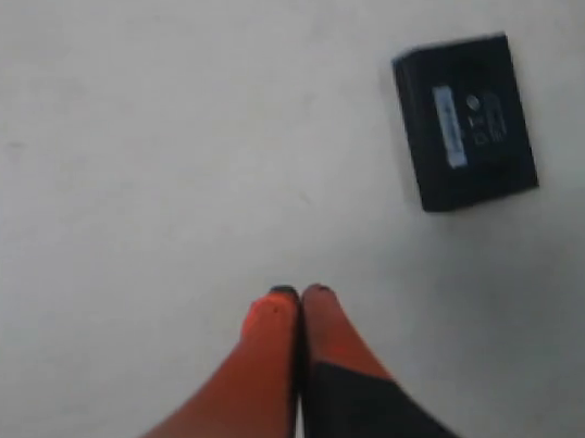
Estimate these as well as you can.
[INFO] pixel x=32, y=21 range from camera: 22.3cm.
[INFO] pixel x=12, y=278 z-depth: 22.4cm.
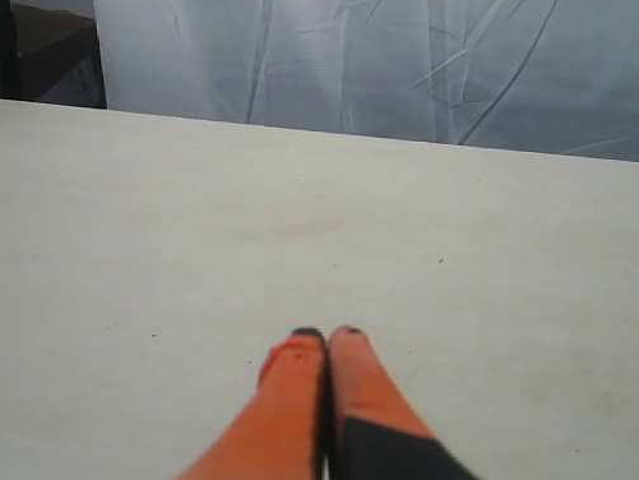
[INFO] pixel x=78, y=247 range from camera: 48.1cm.
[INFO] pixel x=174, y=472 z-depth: 32.6cm.
